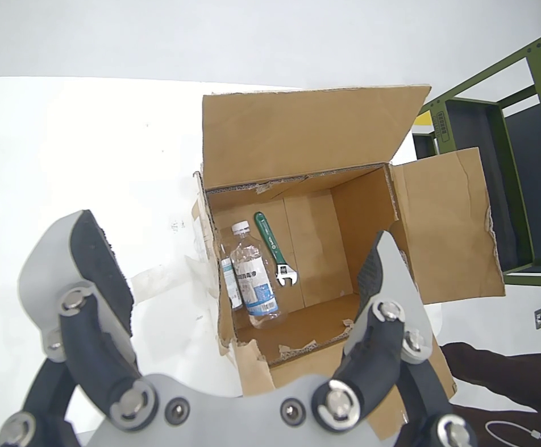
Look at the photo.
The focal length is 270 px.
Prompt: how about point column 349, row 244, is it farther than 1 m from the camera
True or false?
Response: False.

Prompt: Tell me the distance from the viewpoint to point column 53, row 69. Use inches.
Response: About 36.3 in.

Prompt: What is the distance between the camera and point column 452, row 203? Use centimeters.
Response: About 43.5 cm.

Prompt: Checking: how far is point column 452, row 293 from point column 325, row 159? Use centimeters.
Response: About 28.9 cm.

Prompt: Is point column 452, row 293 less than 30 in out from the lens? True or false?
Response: True.

